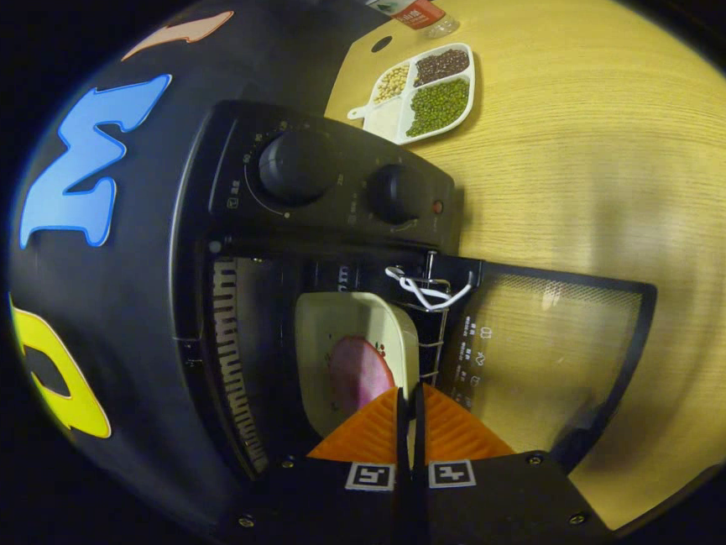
Q: Give the depth of the point at (208, 252) relative to the camera.
A: 10.3 centimeters.
Q: what is distance of the point at (357, 228) to the camera
A: 14.5 centimeters.
Q: Compare the depth of the point at (430, 408) and the point at (376, 444); which is closer to the camera?
A: The point at (376, 444).
Q: I need to know: is the point at (558, 393) over 30 centimeters from the camera?
A: No.
Q: Quick one: how much further out is the point at (326, 186) than the point at (437, 419)?
A: 2.6 centimeters.
Q: How far is the point at (437, 419) from the point at (326, 186)?
A: 13.0 centimeters.
Q: How far is the point at (558, 393) from the point at (376, 444)?
A: 14.4 centimeters.
Q: Between the point at (357, 228) and the point at (208, 252), what's the distance?
A: 7.8 centimeters.
